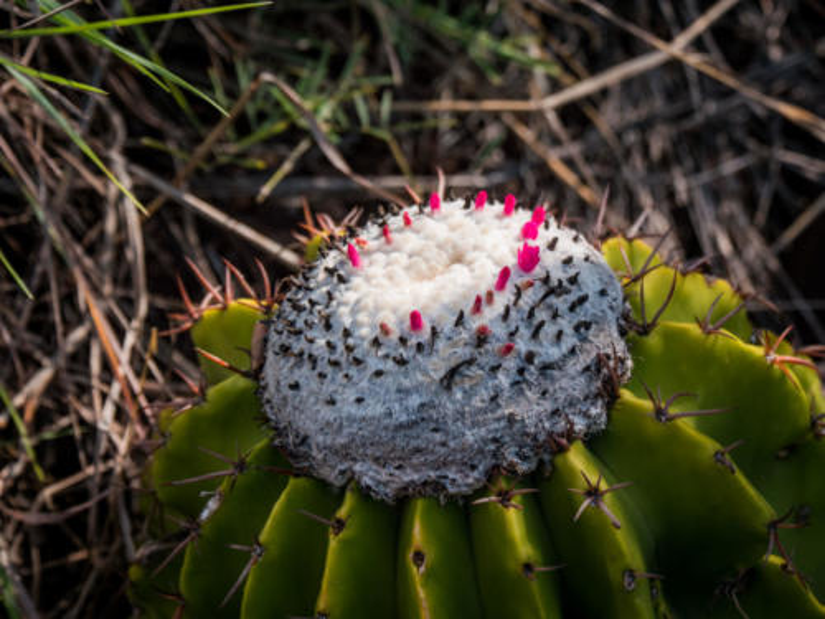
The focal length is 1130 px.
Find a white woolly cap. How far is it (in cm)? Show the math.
Location: (444, 350)
Endpoints: (266, 410), (619, 291)
Size in pixels = sqrt((619 - 266)^2 + (410 - 291)^2) = 373 px
Real size ≈ 8.6 cm
Depth = focal length * real size / size in pixels = 1130 * 8.6 / 373 = 26.1 cm
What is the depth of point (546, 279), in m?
0.262
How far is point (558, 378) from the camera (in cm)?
25.7
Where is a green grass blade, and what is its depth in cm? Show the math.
Location: (70, 131)
Endpoints: (10, 66), (144, 213)
Size in pixels = sqrt((144 - 10)^2 + (213 - 66)^2) = 199 px
Real size ≈ 4.9 cm
Depth = focal length * real size / size in pixels = 1130 * 4.9 / 199 = 27.8 cm
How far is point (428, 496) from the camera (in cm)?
25.7
